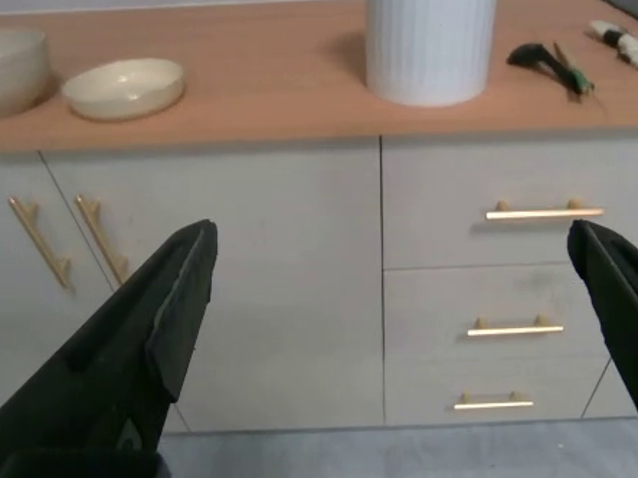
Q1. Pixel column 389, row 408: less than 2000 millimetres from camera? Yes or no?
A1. yes

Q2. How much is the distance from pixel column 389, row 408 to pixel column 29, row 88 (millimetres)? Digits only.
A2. 800

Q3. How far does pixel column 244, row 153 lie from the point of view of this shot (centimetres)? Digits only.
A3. 53.9

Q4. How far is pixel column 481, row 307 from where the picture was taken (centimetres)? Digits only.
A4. 71.7

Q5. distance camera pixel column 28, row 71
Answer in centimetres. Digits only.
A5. 57.9

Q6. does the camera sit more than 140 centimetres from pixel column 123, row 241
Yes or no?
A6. no

